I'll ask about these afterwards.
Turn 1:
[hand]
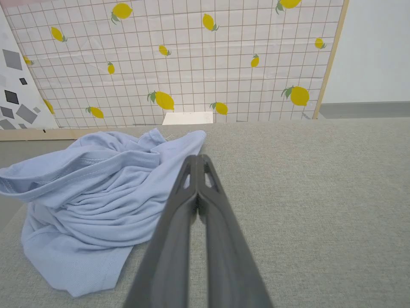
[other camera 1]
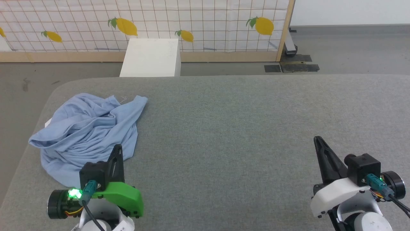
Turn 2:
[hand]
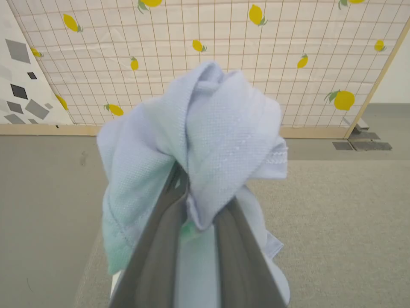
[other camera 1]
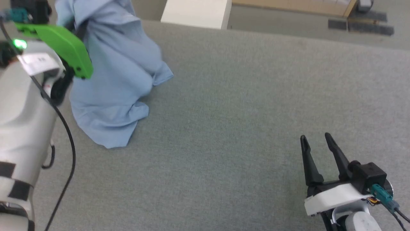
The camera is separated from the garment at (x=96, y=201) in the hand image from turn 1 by 0.22 metres.
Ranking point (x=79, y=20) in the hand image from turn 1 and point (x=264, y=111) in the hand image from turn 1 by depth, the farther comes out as point (x=264, y=111) in the hand image from turn 1.
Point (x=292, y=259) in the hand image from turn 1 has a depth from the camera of 0.21 metres.
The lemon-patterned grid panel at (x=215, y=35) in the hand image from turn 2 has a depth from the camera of 0.62 metres.
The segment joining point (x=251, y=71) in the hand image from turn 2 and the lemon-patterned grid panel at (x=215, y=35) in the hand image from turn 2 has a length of 0.17 metres.
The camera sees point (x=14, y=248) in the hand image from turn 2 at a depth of 0.61 metres.
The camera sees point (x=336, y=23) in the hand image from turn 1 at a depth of 0.69 metres.
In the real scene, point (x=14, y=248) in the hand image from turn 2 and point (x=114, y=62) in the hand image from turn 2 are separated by 0.68 metres, point to point.
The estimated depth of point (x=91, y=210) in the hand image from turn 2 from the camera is 0.70 metres.
